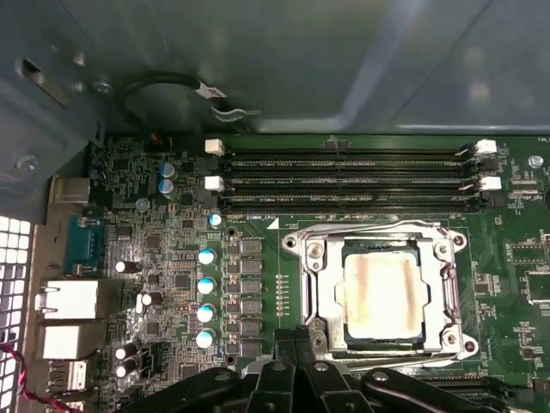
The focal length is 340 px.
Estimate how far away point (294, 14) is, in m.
0.111
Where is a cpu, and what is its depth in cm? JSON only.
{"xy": [383, 297], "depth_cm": 17.5}
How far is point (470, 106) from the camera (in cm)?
17.2
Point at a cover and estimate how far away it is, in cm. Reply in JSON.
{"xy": [323, 297], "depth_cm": 17.6}
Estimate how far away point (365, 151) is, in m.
0.194
